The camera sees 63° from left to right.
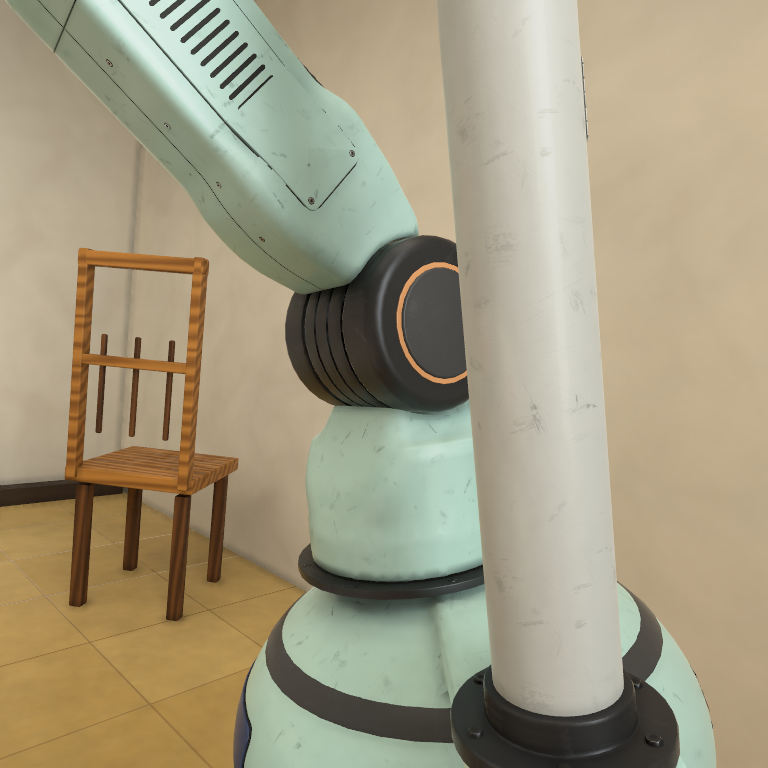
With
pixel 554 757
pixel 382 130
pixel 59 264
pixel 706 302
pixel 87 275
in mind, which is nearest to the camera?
pixel 554 757

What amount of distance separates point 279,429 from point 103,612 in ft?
3.08

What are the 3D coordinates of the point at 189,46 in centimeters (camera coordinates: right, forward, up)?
(-10.3, 32.9, 17.8)

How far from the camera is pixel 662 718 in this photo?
0.801ft

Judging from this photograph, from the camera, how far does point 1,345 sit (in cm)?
324.6

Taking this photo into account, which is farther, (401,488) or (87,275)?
(87,275)

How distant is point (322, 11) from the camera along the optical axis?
250.6 cm

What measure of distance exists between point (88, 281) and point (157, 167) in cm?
166.5

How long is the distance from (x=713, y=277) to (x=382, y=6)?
5.198 feet

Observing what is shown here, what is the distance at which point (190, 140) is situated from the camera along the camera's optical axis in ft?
1.14

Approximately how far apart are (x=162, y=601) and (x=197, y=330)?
1035 mm

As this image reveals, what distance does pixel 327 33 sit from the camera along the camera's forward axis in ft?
8.14

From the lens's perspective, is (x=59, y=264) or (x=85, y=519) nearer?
(x=85, y=519)

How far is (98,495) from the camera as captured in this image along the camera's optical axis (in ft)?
11.73

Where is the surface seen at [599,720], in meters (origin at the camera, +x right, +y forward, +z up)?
(0.079, 0.228, -0.123)

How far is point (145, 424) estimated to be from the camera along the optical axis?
353.1 centimetres

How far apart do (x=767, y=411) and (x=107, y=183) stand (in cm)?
345.4

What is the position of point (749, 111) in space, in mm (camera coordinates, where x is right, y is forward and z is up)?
(842, 1432, 627)

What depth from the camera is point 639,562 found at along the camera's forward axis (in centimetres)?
158.8

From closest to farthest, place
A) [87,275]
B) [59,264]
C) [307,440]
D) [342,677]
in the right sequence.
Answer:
[342,677] → [87,275] → [307,440] → [59,264]

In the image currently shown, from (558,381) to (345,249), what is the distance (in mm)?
201

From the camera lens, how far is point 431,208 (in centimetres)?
209.0

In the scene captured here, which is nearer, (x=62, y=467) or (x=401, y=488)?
(x=401, y=488)
